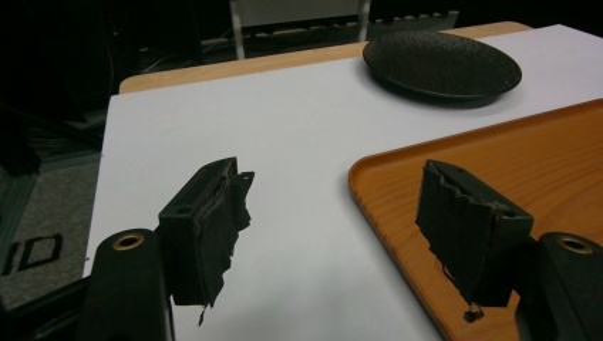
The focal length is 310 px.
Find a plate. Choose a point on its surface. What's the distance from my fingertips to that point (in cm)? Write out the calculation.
Where the fingertips would meet: at (329, 176), depth ≈ 11.2 cm
Plate: at (440, 66), depth ≈ 44.2 cm
Forward = object depth − fingertip depth = 44.2 − 11.2 = 33.0 cm
Right of the fingertips ≈ 18.9 cm
Down from the fingertips ≈ -15.3 cm
Distance = √(forward² + right² + down²) = √(33.0² + 18.9² + (-15.3)²) = 41.0 cm
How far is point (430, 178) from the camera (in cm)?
9.6
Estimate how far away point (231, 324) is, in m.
0.19
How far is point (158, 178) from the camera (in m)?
0.29
